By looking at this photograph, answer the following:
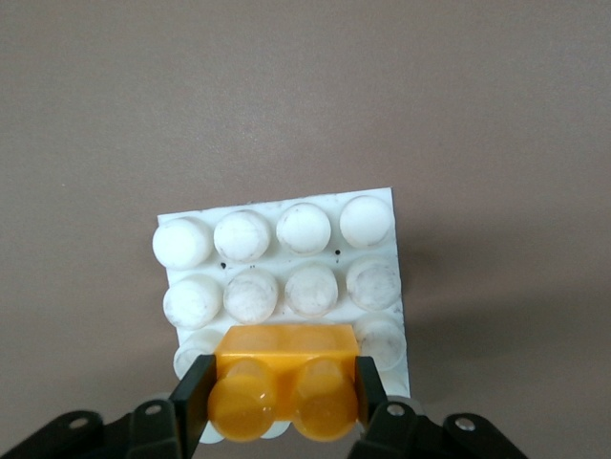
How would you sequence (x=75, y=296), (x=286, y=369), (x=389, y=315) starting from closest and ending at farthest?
(x=286, y=369) < (x=389, y=315) < (x=75, y=296)

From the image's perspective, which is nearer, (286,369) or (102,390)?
(286,369)

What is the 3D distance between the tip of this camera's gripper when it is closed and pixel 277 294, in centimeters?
4.0

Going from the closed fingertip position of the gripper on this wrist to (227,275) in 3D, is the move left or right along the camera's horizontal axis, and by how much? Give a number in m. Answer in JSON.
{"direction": "left", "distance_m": 0.032}

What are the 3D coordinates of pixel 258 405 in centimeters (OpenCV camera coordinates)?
(-1.8, 6.2, 13.2)

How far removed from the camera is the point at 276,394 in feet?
0.456

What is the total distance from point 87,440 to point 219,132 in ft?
0.487

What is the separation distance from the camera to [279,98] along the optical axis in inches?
7.68

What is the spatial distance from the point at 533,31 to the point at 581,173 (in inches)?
3.06

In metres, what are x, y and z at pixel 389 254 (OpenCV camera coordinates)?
(0.042, 0.011, 0.190)

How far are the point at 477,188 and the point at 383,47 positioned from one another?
8.9cm

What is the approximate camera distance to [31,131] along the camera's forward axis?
0.661ft

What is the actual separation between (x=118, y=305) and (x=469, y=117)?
0.220 meters

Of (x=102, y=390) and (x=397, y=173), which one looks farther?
(x=102, y=390)

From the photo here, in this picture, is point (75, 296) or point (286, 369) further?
point (75, 296)

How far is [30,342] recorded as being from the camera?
216 mm

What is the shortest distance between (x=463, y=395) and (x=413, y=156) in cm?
13.8

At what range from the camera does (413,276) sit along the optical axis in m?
0.204

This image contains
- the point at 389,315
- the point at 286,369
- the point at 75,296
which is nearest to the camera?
the point at 286,369

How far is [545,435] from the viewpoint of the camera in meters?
0.211

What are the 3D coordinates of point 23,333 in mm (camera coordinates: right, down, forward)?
(-168, 58, 215)

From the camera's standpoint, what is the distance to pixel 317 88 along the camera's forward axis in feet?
0.636

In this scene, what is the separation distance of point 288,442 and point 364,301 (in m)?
0.105

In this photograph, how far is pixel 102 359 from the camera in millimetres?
216

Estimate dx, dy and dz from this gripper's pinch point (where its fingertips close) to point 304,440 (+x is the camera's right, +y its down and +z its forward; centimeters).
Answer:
(0.8, 6.0, 5.4)

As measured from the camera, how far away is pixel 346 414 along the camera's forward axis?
13.4 cm

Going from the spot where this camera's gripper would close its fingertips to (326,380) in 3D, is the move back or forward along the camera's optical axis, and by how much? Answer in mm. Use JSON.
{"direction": "back", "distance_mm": 29}
